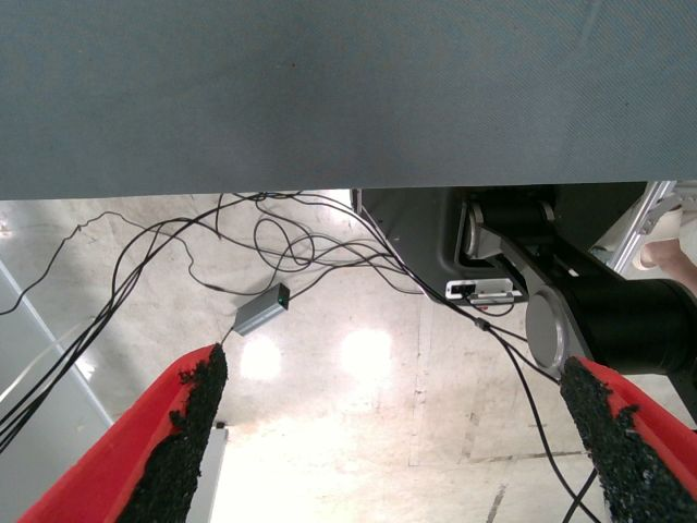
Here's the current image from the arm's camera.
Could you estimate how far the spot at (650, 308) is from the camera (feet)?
1.7

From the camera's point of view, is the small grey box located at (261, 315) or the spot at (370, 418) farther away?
spot at (370, 418)

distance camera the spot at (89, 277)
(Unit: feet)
4.6

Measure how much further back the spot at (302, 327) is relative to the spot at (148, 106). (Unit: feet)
4.6

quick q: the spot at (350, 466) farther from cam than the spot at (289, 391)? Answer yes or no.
yes

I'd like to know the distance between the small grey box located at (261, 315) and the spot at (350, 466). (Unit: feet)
4.5

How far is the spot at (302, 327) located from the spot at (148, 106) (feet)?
4.8

